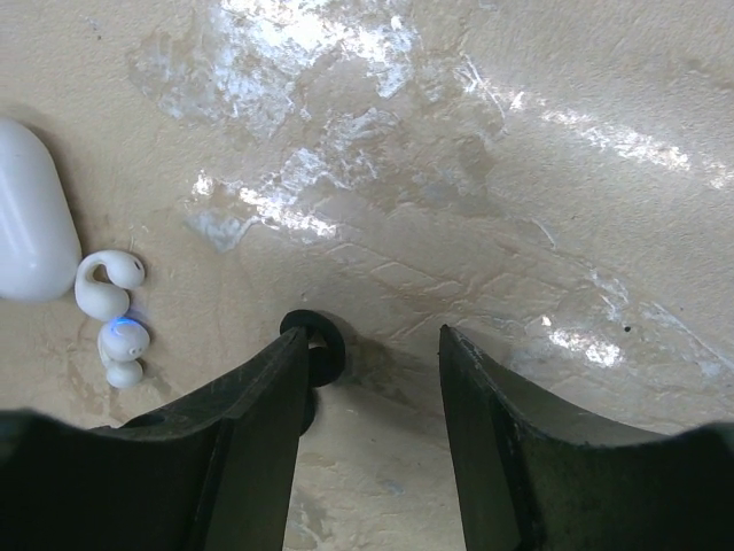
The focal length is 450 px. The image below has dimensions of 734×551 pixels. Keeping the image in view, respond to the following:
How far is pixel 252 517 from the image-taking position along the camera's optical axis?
0.083 meters

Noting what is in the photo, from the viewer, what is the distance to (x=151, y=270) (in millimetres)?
170

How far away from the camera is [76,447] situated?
0.040 m

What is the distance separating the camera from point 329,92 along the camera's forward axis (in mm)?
139

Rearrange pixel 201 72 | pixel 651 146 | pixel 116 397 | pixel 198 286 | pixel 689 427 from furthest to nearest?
pixel 116 397, pixel 198 286, pixel 201 72, pixel 651 146, pixel 689 427

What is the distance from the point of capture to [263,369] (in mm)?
103

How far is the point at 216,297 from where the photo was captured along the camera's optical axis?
167mm

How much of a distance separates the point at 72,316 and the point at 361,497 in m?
0.140

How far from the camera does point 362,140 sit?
0.141 m

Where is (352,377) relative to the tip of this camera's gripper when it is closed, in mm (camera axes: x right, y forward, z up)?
(-7, 14, -16)

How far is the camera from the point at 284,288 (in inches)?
6.30

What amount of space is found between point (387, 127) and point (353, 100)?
0.044 feet

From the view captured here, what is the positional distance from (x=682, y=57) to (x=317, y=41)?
0.332 feet

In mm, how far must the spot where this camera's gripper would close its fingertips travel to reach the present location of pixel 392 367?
17

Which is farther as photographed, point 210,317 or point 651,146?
point 210,317

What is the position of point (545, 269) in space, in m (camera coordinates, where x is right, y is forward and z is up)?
(0.052, 0.139, 0.004)

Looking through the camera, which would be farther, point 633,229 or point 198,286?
point 198,286

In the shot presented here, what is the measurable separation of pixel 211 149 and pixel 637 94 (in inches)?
5.15

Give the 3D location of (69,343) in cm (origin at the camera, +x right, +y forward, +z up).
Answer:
(-13.0, 18.9, -2.6)

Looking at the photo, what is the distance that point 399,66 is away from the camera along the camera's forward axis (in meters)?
0.133

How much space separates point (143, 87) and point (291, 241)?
73 millimetres

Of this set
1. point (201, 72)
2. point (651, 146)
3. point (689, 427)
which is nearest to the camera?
point (689, 427)

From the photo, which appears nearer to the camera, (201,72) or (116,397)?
(201,72)

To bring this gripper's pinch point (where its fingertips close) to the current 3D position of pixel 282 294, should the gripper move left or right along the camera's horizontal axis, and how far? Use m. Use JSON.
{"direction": "left", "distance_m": 0.032}

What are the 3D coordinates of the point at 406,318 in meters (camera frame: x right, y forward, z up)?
(0.010, 0.153, -0.012)

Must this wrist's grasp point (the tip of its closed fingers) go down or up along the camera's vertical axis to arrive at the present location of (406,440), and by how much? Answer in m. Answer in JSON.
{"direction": "down", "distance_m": 0.040}

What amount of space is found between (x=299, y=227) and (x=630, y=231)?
4.03 inches
